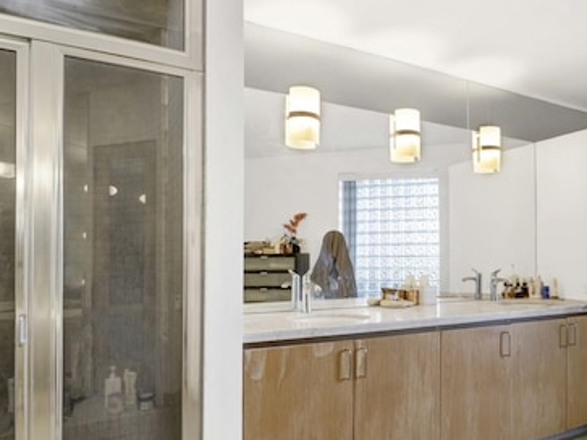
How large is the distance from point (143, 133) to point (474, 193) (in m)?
2.65

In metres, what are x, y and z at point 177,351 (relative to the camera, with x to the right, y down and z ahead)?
(-0.45, 0.52, 1.81)

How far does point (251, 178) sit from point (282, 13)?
977 mm

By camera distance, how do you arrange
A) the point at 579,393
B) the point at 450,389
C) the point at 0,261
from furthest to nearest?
the point at 579,393 → the point at 450,389 → the point at 0,261

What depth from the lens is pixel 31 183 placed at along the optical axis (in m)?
1.68

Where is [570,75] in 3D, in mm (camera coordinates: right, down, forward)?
(2208, -1144, 3611)

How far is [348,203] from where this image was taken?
9.85 ft

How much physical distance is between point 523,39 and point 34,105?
294 centimetres

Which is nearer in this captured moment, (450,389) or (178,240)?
(178,240)

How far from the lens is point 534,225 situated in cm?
385

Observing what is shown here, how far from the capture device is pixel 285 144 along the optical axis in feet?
9.10

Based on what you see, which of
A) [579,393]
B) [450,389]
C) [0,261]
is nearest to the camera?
[0,261]

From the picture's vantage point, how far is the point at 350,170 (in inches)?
119

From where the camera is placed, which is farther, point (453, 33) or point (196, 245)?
point (453, 33)

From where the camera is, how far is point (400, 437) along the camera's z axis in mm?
2313

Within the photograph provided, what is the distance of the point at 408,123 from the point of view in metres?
3.27

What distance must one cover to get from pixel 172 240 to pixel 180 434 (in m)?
0.76

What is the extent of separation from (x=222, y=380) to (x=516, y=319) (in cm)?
197

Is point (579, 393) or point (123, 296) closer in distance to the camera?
point (123, 296)

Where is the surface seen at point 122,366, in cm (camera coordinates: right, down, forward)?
(-64, 56, 176)

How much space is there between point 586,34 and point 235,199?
2.73 meters

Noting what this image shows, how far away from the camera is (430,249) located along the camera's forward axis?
3.33 metres

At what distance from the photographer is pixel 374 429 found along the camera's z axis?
2.24 meters
